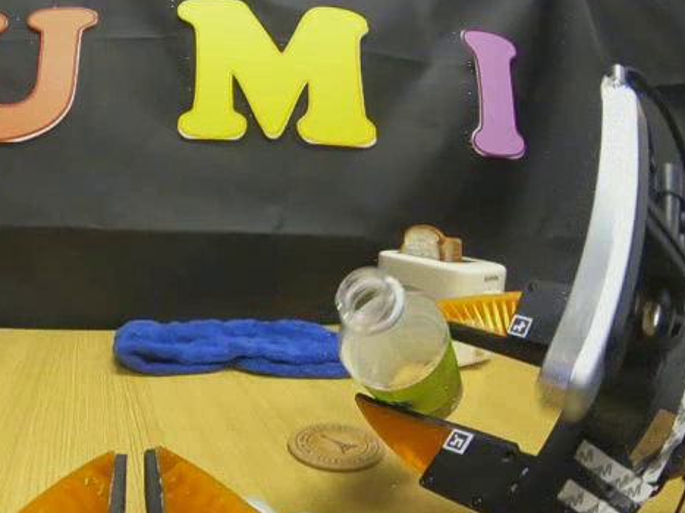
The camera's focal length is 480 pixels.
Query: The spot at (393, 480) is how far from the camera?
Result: Measured from the camera, the spot at (393, 480) is 36.1 centimetres away.
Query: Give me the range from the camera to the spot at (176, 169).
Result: Along the camera's viewing axis, the spot at (176, 169) is 68.2 centimetres out.
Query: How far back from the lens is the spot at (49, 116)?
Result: Along the camera's viewing axis, the spot at (49, 116) is 59.8 centimetres out.
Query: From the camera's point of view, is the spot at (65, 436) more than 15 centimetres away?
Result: yes
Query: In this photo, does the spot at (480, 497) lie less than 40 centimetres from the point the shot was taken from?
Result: yes
